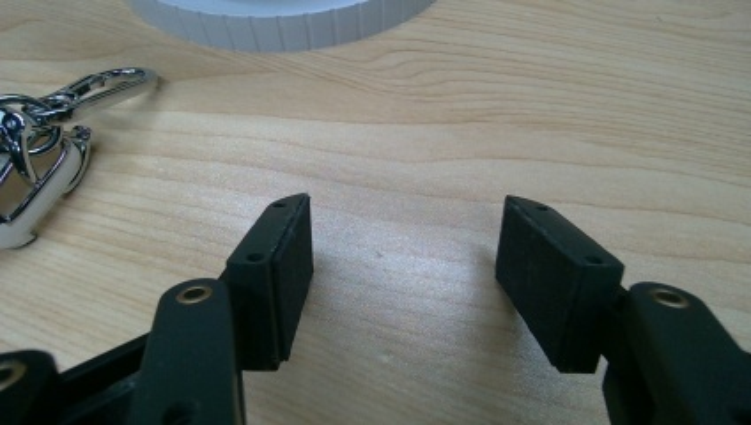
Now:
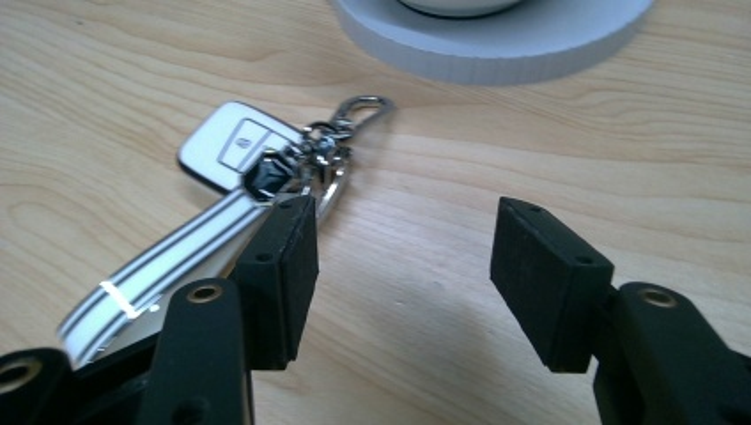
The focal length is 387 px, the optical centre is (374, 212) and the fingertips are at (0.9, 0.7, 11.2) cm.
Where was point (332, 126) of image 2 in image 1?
[40, 102]
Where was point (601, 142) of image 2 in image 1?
[392, 106]
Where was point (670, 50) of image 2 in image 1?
[473, 9]
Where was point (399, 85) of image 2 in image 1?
[176, 56]
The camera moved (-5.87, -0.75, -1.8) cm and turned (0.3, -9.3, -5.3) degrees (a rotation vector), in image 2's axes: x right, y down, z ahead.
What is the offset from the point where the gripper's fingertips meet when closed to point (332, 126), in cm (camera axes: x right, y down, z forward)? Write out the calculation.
Match in image 1: (40, 102)
Lens distortion: small
Corrected for the turn = (40, 102) rotated by (-0.3, 9.3, 5.3) degrees = (147, 92)
Shift in x = 147 − 332 = -185 px
Pixels from centre = 147 − 374 = -227 px
Depth = (focal length × move right − pixels from centre × move ahead) ÷ shift = (387 × (-5.87) − (-227) × (-1.8)) ÷ (-185) = (-2271.69 − 408.6) ÷ (-185) = -2680.29 ÷ (-185) = 14.5 cm
Right of the camera = (x − centre x) × depth ÷ focal length = (332 − 374) × 14.5 ÷ 387 = -1.6 cm
Down from the camera = (y − centre y) × depth ÷ focal length = (126 − 212) × 14.5 ÷ 387 = -3.2 cm
From the fingertips = (right, down, depth) − fingertips = (-1.6, -3.2, 14.5) − (0.9, 0.7, 11.2) = (-2.5, -3.9, 3.3) cm
Would the fingertips close on that exact spot? no
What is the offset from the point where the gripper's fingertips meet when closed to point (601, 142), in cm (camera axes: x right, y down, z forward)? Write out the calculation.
Match in image 1: (392, 106)
Lens distortion: small
Corrected for the turn = (392, 106) rotated by (-0.3, 9.3, 5.3) degrees = (466, 111)
Shift in x = 466 − 601 = -135 px
Pixels from centre = 466 − 374 = 92 px
Depth = (focal length × move right − pixels from centre × move ahead) ÷ shift = (387 × (-5.87) − 92 × (-1.8)) ÷ (-135) = (-2271.69 − (-165.6)) ÷ (-135) = -2106.09 ÷ (-135) = 15.6 cm
Right of the camera = (x − centre x) × depth ÷ focal length = (601 − 374) × 15.6 ÷ 387 = 9.2 cm
Down from the camera = (y − centre y) × depth ÷ focal length = (142 − 212) × 15.6 ÷ 387 = -2.8 cm
From the fingertips = (right, down, depth) − fingertips = (9.2, -2.8, 15.6) − (0.9, 0.7, 11.2) = (8.3, -3.5, 4.4) cm
Would the fingertips close on that exact spot? no
